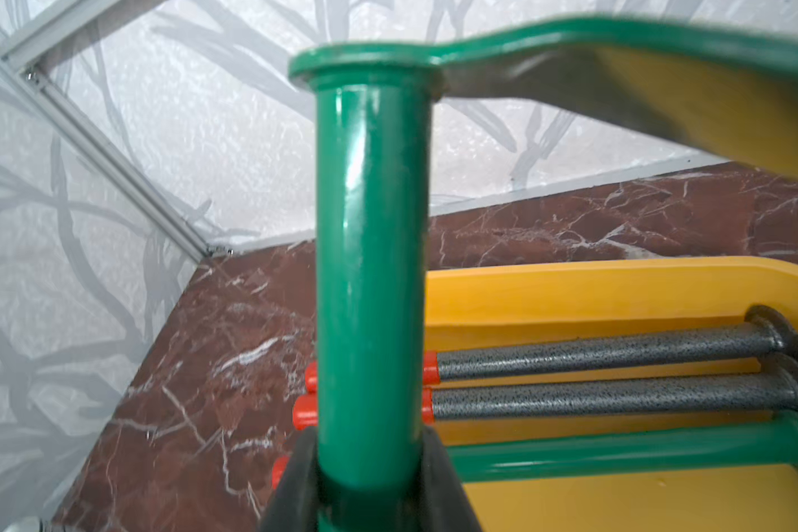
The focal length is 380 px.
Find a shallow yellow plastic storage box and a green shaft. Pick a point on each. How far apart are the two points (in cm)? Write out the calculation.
Shallow yellow plastic storage box: pixel (732, 513), depth: about 23.6 cm
Green shaft: pixel (371, 104), depth: about 6.5 cm
Gap across the image: about 29.4 cm
Depth gap = 23.6 - 6.5 = 17.1 cm
Distance = sqrt(gap across the image^2 + depth gap^2) = sqrt(29.4^2 + 17.1^2) = 34.0 cm
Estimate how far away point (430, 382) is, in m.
0.298
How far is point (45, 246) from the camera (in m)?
0.546
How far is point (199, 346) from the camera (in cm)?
56.3
